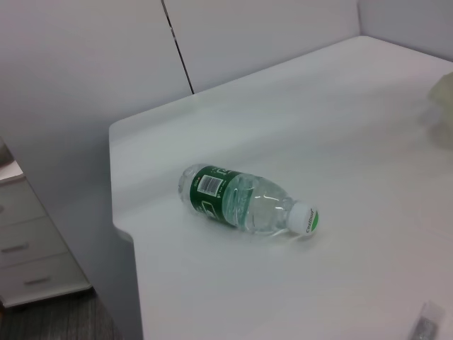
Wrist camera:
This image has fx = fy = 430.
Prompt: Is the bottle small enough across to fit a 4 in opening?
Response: yes

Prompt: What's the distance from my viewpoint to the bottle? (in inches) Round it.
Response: 18 in

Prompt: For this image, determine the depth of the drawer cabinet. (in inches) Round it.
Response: 58 in

